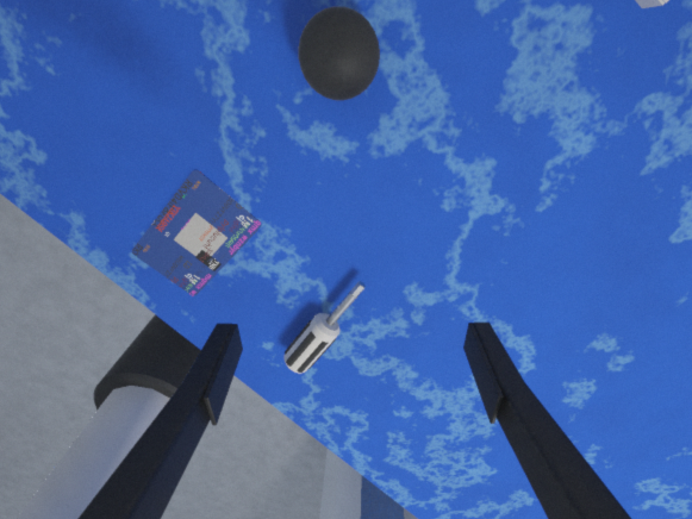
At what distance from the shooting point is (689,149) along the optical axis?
21.2 cm

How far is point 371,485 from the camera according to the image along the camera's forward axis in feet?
4.627

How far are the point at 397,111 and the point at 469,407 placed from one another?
26.0 centimetres

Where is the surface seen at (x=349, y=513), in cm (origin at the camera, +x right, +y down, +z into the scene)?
(1.3, 91.2, 130.5)

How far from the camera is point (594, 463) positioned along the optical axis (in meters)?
0.356

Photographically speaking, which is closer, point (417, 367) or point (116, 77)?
point (116, 77)

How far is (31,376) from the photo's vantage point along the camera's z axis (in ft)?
5.624

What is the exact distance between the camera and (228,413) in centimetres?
176.6

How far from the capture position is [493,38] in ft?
0.631

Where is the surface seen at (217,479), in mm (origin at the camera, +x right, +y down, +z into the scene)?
(-713, 1222, 2043)

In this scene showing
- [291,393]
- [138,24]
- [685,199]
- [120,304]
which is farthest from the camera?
[120,304]

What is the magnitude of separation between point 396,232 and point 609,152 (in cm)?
13.3

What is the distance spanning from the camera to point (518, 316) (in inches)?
10.86

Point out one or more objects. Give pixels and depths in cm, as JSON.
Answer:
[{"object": "ball", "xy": [338, 52], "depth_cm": 16.5}, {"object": "screwdriver", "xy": [318, 335], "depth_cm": 26.7}, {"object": "card", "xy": [195, 233], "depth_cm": 25.7}]

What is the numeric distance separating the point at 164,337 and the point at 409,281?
23.3cm

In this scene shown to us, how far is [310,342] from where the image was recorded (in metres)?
0.271

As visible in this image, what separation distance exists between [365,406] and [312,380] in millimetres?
56

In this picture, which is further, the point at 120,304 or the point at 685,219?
the point at 120,304
